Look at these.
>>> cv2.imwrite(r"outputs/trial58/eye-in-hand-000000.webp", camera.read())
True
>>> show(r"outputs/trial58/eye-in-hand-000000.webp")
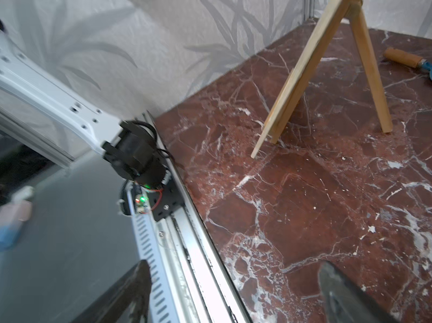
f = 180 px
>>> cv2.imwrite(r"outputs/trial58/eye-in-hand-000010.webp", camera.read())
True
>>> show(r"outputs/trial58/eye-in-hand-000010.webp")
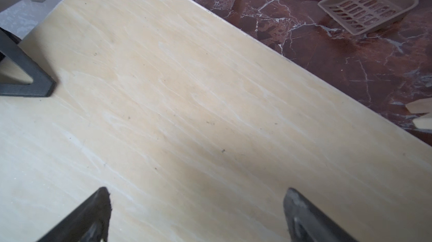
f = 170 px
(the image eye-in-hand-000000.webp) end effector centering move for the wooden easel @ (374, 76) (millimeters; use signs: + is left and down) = -227, -74
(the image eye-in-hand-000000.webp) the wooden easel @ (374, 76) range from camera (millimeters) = 298
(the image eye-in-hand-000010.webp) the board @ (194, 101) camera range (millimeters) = 167
